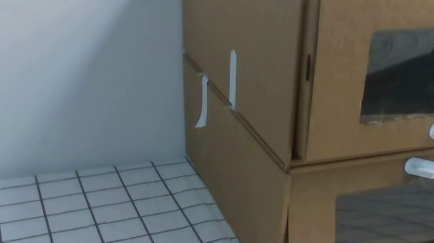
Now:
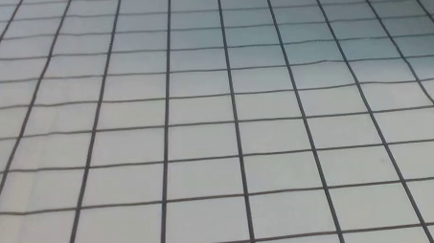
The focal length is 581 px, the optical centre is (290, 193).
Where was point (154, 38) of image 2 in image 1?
out of view
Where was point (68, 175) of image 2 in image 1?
out of view
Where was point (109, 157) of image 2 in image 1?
out of view
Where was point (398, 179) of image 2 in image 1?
out of view
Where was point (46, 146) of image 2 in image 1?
out of view
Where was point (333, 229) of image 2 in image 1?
out of view
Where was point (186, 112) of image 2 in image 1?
out of view
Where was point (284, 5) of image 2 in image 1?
out of view
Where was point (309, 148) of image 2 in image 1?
out of view
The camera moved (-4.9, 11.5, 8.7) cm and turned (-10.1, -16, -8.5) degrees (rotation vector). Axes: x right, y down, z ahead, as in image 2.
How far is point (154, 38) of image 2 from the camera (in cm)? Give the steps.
Same point in image 1: out of view, so can't triangulate
Depth ≈ 56.2 cm
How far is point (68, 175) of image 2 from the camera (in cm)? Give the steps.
Same point in image 1: out of view, so can't triangulate
Depth ≈ 39.6 cm
